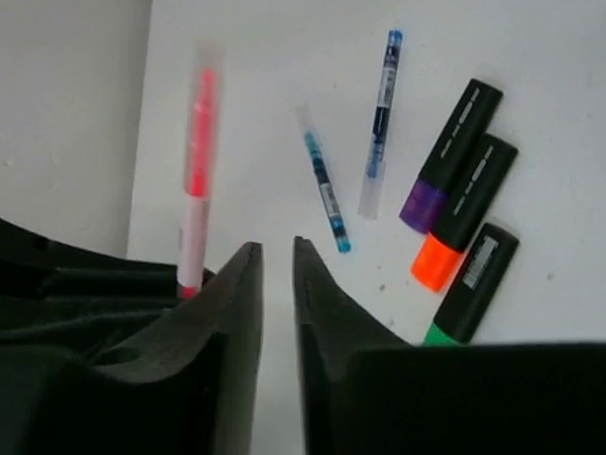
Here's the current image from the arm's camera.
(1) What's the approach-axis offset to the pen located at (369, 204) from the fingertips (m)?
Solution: 0.173 meters
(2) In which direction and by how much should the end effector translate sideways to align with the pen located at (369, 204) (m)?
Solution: 0.061 meters right
